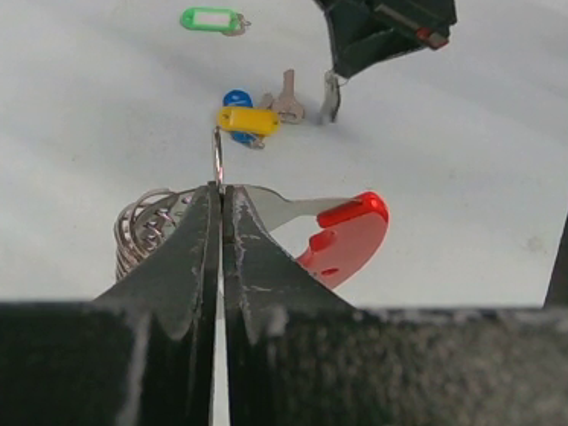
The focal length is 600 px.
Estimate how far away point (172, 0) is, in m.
0.526
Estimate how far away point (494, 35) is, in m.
0.524
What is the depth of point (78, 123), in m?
0.452
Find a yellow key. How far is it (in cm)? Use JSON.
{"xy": [250, 120], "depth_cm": 45.2}
